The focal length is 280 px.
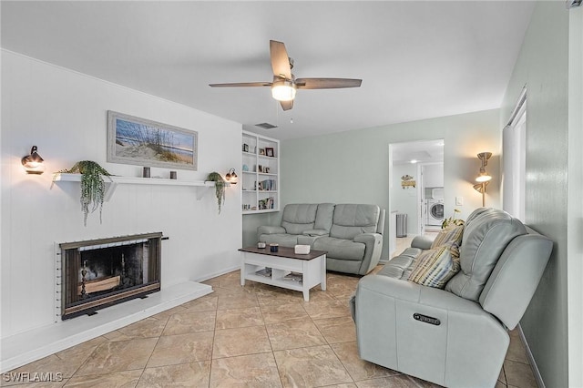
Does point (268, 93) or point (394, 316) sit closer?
point (394, 316)

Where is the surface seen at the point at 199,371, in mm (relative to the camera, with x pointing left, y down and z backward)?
(655, 1254, -2004)

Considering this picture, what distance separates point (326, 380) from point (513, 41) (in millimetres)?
2985

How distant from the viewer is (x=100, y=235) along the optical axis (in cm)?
305

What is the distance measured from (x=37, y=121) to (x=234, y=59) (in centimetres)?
191

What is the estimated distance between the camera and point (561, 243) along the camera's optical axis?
139 cm

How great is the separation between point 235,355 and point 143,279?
187 cm

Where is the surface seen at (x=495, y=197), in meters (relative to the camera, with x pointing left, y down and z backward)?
(-2.97, 0.05, -4.12)

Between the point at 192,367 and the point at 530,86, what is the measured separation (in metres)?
3.19

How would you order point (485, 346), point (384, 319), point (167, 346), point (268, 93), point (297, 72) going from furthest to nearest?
point (268, 93)
point (297, 72)
point (167, 346)
point (384, 319)
point (485, 346)

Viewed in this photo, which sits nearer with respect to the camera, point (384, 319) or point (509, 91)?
point (384, 319)

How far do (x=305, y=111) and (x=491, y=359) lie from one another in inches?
139

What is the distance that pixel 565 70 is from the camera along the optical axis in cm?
131

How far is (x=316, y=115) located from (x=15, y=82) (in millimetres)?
3401

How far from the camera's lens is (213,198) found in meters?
4.41

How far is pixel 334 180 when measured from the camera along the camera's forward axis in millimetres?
5613

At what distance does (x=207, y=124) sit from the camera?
14.2 feet

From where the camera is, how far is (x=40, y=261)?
261cm

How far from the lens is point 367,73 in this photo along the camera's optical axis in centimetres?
288

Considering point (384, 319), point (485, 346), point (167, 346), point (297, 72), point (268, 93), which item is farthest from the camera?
point (268, 93)

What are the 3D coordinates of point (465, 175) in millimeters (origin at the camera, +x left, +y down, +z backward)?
(-2702, -291, -4406)

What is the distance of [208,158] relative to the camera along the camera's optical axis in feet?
14.2

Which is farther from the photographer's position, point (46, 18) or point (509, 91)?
point (509, 91)
